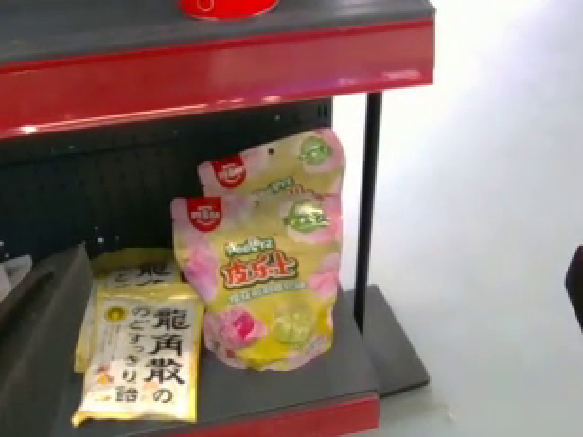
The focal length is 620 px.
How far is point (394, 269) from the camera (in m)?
1.552
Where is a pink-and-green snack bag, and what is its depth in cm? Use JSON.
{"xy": [256, 243], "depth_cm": 62.4}
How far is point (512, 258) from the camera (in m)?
1.602
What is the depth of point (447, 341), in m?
1.392
